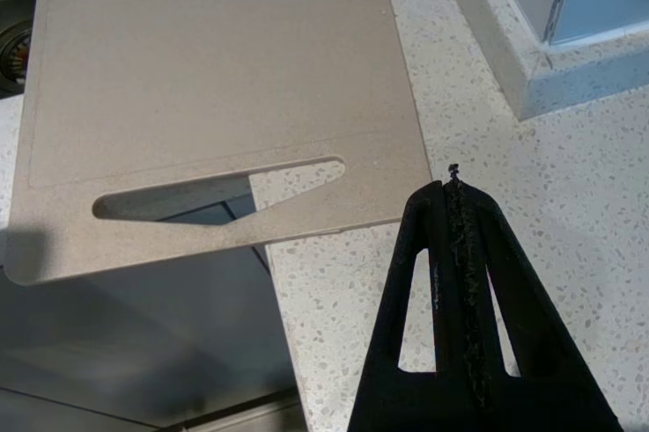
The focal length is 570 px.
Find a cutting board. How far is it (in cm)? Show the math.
Position in the image: (215, 72)
Endpoints: (26, 96), (396, 32)
Apparent span = sqrt((396 - 26)^2 + (96 - 32)^2) = 375 px
Real span ≈ 24.5 cm
Depth = focal length * real span / apparent span = 570 * 24.5 / 375 = 37.2 cm
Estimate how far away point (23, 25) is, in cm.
68.9
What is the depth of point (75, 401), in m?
0.69
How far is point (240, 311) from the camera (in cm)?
54.2
